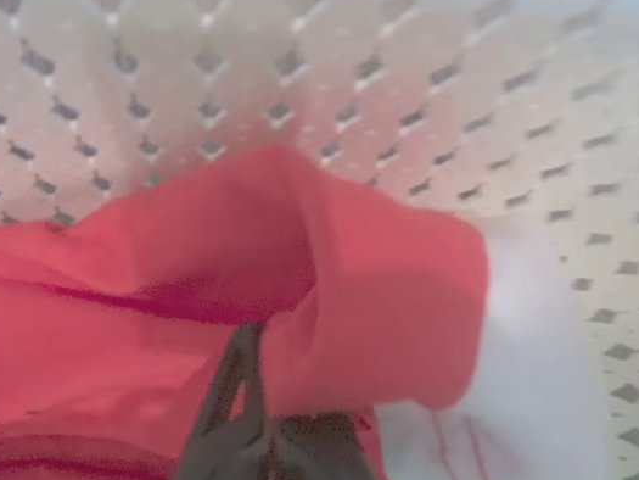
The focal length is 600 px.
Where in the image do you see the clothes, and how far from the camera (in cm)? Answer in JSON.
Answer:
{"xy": [3, 459], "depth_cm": 14.7}

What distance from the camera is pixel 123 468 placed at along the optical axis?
0.487 feet

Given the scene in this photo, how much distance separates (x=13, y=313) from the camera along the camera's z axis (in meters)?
0.14

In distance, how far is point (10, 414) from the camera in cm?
14.1

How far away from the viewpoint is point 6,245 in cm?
13.5

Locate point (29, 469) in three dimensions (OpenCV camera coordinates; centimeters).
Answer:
(-7.4, 5.9, 14.7)

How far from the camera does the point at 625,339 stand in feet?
0.42

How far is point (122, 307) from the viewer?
0.457ft

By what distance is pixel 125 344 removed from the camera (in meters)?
0.14

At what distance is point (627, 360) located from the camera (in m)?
0.13

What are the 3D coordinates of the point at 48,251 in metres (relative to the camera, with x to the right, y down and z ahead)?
(-0.062, 0.003, 0.133)
